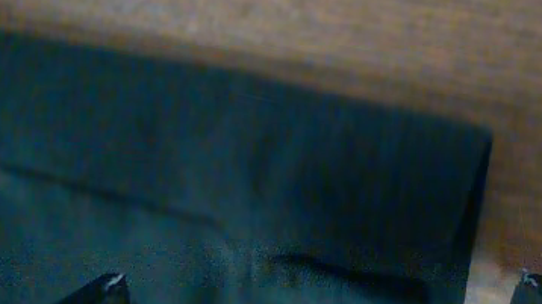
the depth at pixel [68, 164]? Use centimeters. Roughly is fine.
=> 15 cm
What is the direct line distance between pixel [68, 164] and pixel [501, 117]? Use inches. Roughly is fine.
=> 5 in
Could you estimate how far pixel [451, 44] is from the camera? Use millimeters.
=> 104 mm
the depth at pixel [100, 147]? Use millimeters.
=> 142 mm
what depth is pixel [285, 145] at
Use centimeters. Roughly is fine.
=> 12 cm
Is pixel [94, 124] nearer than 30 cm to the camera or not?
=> Yes
